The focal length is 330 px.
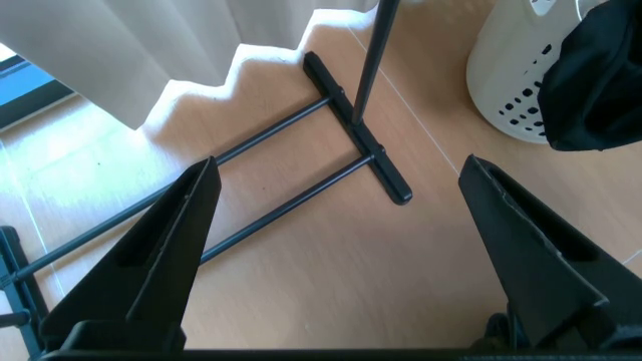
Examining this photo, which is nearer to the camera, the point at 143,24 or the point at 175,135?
the point at 143,24

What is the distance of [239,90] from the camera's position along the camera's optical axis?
2.499 feet

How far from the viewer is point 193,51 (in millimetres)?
607

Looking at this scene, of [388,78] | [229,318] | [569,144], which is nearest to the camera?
[569,144]

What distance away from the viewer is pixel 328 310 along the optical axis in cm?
64.3

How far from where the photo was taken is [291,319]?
63.8 centimetres

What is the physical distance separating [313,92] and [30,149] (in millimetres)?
643

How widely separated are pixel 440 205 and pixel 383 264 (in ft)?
0.59

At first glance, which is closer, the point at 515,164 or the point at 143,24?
the point at 143,24

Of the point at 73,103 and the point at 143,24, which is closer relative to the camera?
the point at 143,24

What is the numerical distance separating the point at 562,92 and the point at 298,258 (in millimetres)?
524

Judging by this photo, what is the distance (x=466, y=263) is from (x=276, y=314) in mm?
400

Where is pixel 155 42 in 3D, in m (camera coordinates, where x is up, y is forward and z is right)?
(0.253, 0.586, -0.293)

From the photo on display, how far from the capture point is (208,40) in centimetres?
62.4

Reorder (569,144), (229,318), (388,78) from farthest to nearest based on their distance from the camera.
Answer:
1. (388,78)
2. (229,318)
3. (569,144)

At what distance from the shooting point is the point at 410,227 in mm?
688

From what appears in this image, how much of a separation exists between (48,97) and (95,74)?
28.8 centimetres

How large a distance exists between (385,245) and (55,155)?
2.446 ft

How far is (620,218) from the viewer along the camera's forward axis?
2.278 ft

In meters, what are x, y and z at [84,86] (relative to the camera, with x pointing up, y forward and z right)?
(0.158, 0.535, -0.385)

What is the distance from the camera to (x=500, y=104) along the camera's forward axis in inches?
26.29

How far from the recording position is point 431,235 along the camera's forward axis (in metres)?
0.68

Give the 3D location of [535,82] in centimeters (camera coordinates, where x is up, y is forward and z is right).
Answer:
(17.0, 55.2, 37.0)
